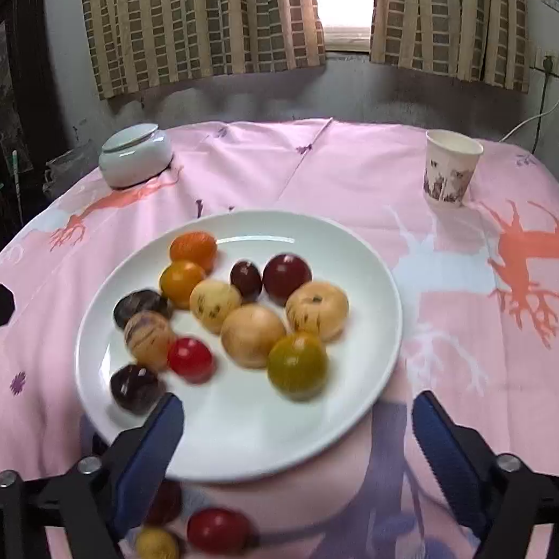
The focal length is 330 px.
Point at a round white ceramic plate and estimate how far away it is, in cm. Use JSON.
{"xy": [243, 431], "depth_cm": 20.1}
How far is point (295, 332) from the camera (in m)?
0.23
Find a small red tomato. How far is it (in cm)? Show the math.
Pixel: (189, 358)
Endpoints: (171, 345), (211, 374)
Apparent size = √((211 - 171)² + (374 - 345)²) = 49 px
Real size ≈ 3.4 cm
Distance from the camera = focal length · real size / apparent size = 330 · 3.4 / 49 = 22.9 cm
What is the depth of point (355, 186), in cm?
41.1
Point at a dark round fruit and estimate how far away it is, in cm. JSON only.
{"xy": [135, 387], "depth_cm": 19.7}
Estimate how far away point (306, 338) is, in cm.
20.4
